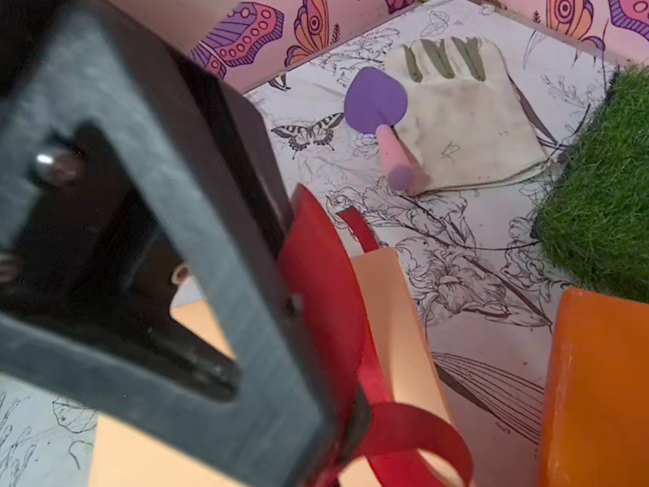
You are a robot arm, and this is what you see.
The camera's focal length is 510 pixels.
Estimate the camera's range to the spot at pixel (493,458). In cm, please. 33.3 cm
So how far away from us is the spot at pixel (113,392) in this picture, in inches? 3.3 in
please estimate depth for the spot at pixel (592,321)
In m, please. 0.292 m
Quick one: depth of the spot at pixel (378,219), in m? 0.480 m
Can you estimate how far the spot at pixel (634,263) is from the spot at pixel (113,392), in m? 0.376 m
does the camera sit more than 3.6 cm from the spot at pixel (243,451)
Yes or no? yes
